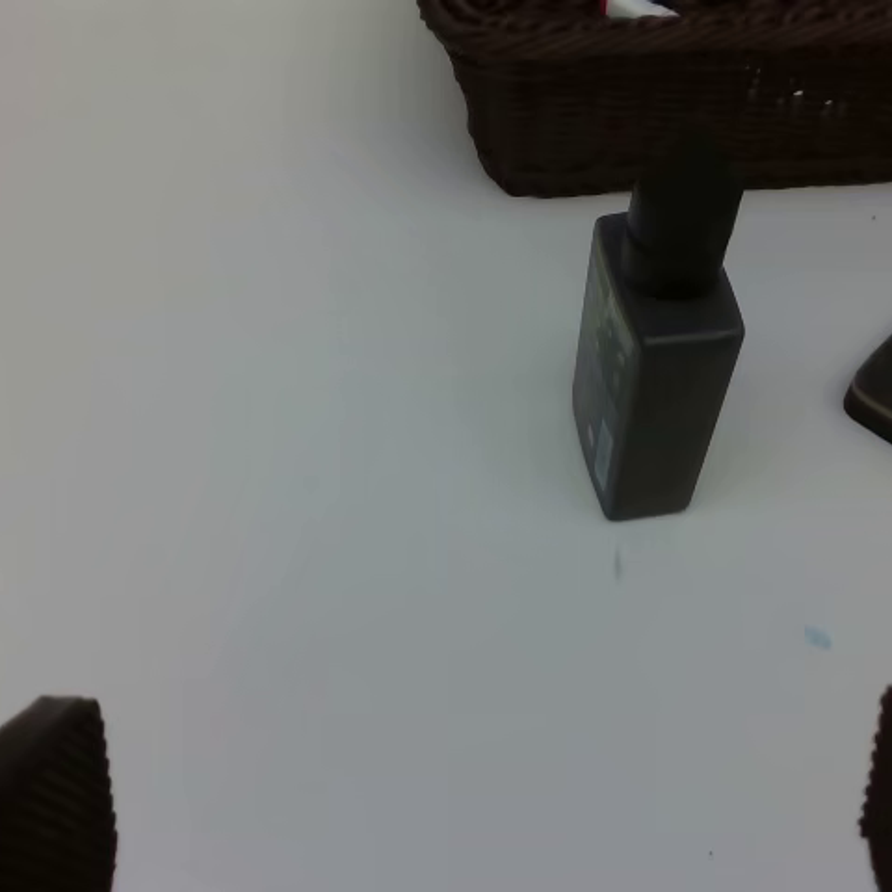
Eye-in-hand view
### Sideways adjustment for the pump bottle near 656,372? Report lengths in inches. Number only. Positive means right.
2.3

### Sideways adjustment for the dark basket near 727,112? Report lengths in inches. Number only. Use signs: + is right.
4.4

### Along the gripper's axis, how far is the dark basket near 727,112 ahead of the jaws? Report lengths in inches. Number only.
15.3

